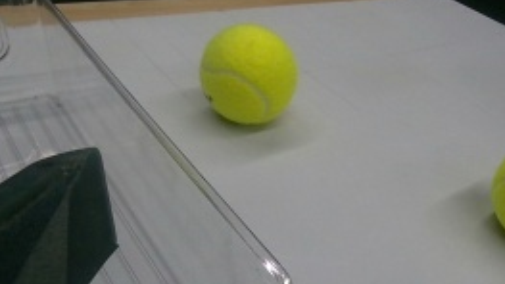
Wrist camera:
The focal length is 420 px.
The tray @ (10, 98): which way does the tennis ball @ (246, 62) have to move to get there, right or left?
Left
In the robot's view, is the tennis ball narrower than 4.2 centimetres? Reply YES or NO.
NO
